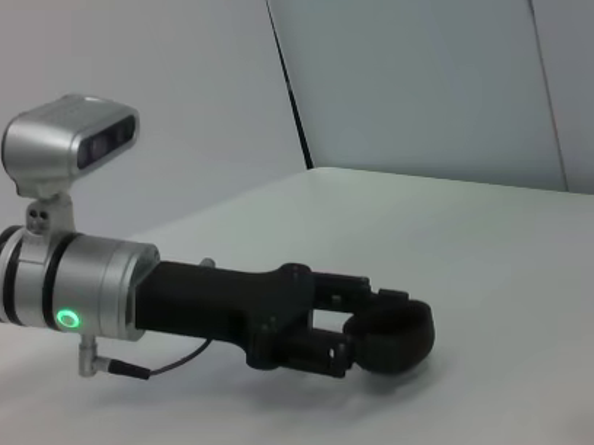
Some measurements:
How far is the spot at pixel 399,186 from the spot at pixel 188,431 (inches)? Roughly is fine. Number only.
18
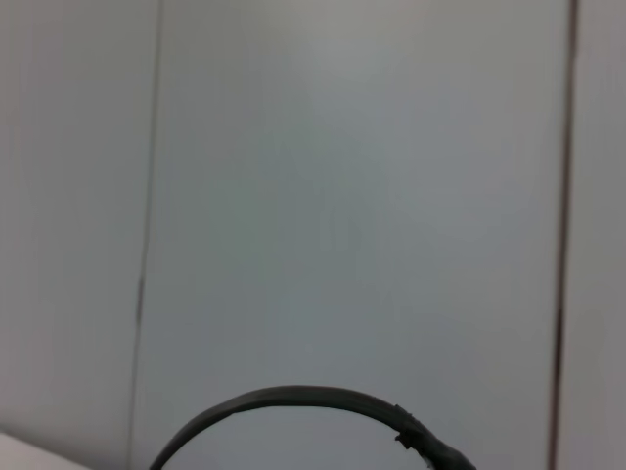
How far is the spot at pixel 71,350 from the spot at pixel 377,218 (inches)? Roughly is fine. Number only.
15
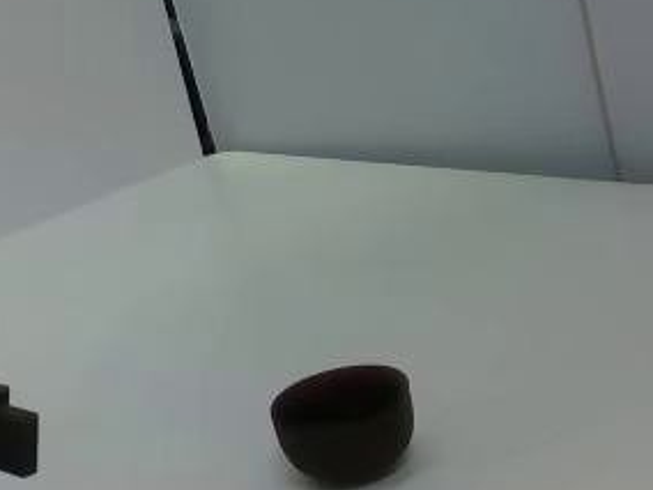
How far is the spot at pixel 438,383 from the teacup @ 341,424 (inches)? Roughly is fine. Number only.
3
